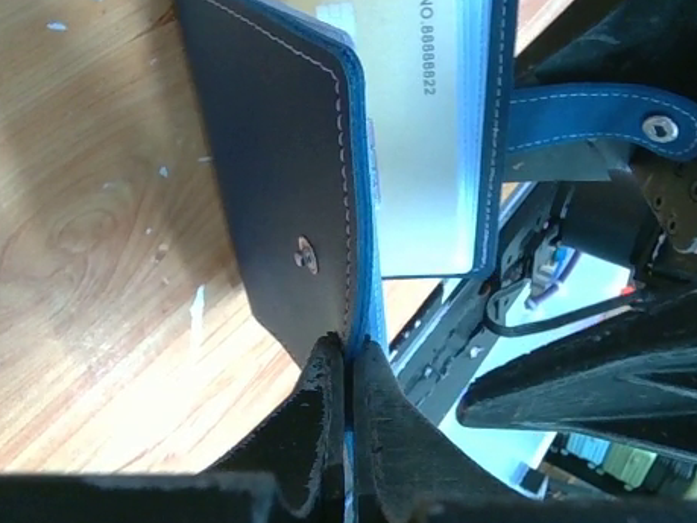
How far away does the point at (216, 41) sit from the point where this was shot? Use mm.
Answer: 142 millimetres.
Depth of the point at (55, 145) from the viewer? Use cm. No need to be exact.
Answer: 14 centimetres.
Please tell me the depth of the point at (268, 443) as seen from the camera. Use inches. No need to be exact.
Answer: 3 inches.
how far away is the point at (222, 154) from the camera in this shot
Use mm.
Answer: 168 millimetres.
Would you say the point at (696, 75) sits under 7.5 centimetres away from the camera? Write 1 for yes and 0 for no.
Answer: 0
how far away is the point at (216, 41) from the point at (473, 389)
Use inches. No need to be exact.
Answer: 4 inches.
